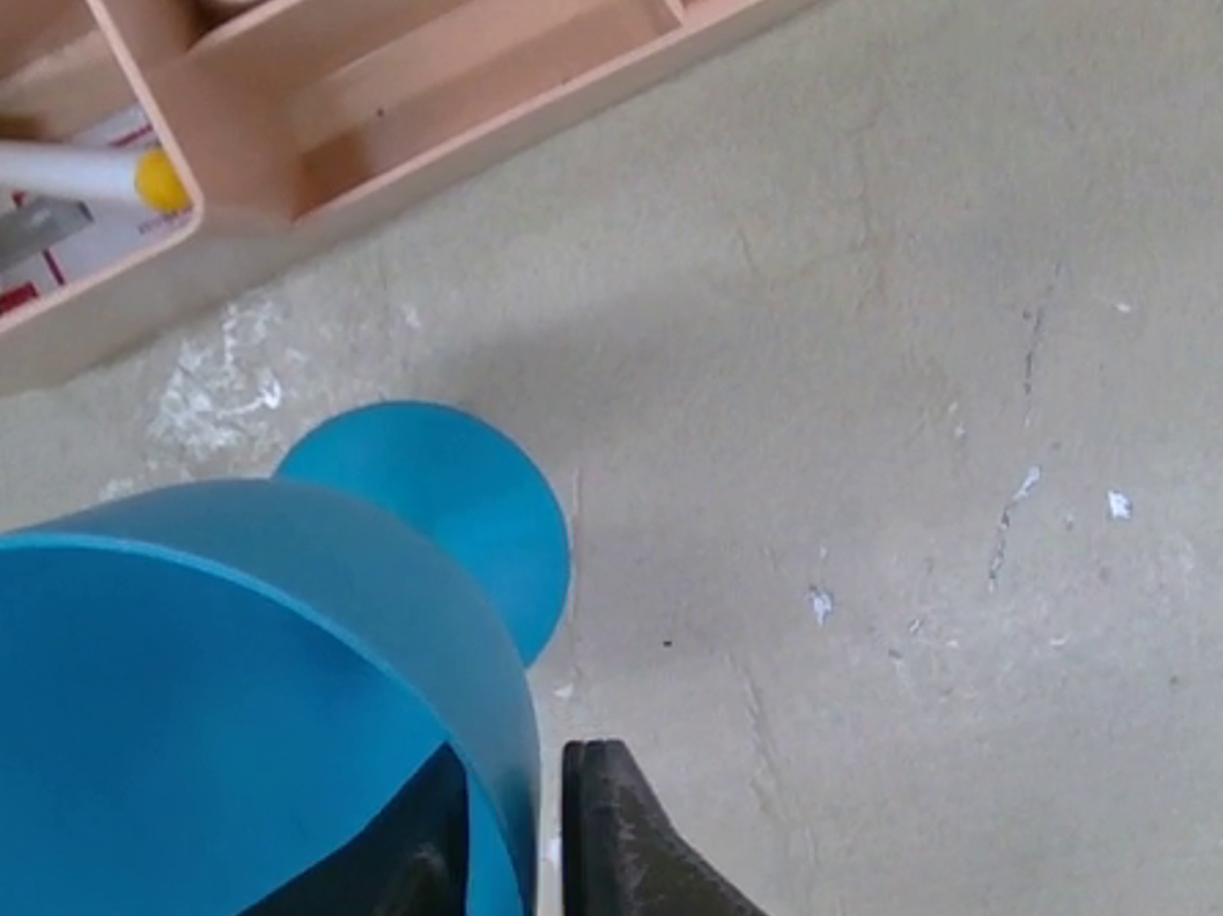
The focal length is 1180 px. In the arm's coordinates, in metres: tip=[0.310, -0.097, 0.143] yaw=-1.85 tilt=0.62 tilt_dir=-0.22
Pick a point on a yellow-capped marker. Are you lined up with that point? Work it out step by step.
Yellow-capped marker: at (39, 165)
Going straight down, the gripper lands at: (588, 555)
Gap right in the picture ≈ -0.096 m
Gap up in the picture ≈ 0.081 m
Picture right, in the arm's axes = (cos(yaw), sin(yaw)) = (cos(-1.85), sin(-1.85)) = (-0.276, -0.961)
Picture up, in the arm's axes = (-sin(yaw), cos(yaw)) = (0.961, -0.276)
Move = gap right × picture right + gap up × picture up = -0.096 × (-0.276, -0.961) + 0.081 × (0.961, -0.276) = (0.104, 0.070) m
New position = tip + move = (0.310, -0.097) + (0.104, 0.070) = (0.414, -0.027) m
Distance to move = √(0.104² + 0.070²) = 0.125 m
Lined up (within 0.02 m)? 0.125 ≥ 0.02, so no
